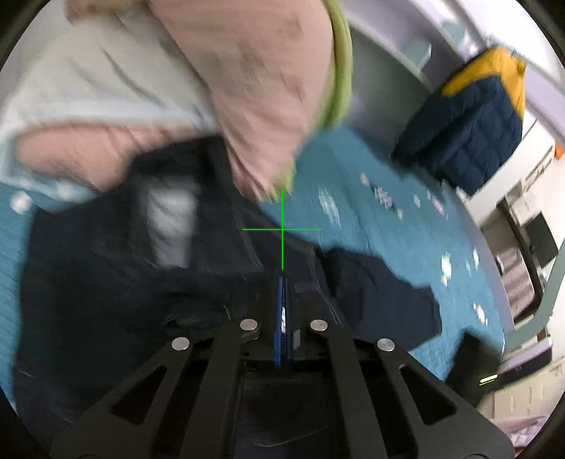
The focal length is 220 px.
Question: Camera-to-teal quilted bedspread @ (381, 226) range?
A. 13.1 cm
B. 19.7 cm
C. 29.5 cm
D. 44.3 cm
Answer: D

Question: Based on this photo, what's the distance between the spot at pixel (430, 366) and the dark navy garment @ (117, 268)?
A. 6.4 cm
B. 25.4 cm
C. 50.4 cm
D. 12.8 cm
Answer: C

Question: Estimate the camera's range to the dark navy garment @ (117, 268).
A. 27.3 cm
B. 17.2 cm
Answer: B

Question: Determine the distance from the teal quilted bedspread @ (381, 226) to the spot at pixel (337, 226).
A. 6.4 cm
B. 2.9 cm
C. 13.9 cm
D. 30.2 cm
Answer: C

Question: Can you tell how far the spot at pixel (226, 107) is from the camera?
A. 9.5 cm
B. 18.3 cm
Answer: B

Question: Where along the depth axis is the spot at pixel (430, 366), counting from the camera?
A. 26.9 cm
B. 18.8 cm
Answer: A

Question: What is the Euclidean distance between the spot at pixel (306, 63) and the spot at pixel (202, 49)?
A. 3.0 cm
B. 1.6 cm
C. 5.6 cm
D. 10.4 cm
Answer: D

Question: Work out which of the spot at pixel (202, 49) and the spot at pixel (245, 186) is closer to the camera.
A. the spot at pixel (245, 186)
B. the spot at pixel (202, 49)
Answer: B

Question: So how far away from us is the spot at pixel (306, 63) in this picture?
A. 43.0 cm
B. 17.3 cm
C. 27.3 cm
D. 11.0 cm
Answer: B

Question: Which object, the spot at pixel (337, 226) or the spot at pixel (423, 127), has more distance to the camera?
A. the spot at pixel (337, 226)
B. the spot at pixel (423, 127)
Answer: B

